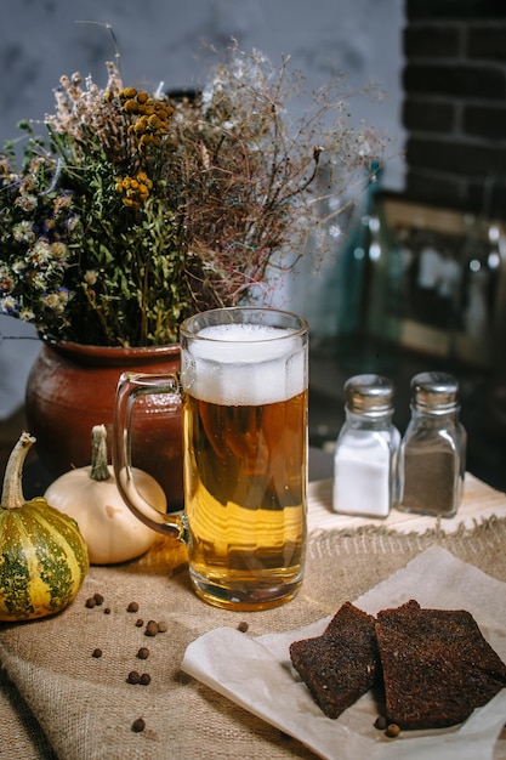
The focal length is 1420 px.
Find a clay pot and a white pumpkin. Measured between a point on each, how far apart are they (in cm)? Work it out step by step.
Clay pot: pixel (91, 403), depth ≈ 97.5 cm
White pumpkin: pixel (106, 506), depth ≈ 93.9 cm
Offset in the image plane ≈ 6.9 cm
Depth offset = 97.5 - 93.9 = 3.6 cm
Total distance = √(offset in the image plane² + depth offset²) = √(6.9² + 3.6²) = 7.8 cm
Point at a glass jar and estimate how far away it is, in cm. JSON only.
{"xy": [367, 449], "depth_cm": 100.0}
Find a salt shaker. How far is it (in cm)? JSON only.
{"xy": [433, 448], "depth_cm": 100.0}
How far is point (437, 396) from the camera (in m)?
0.987
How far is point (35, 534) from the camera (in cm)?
87.3
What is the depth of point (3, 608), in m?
0.868
